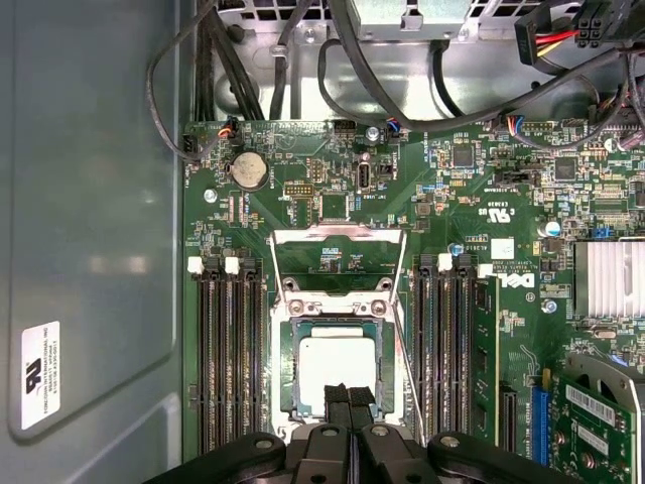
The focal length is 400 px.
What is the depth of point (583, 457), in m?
0.184
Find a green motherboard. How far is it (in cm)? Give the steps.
Pixel: (462, 224)
Endpoints: (184, 292), (586, 297)
Apparent size = sqrt((586 - 184)^2 + (297 - 292)^2) = 402 px
True size ≈ 22.8 cm
Depth = focal length * true size / apparent size = 400 * 22.8 / 402 = 22.7 cm
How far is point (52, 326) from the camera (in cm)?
13.0
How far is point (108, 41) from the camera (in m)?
0.160
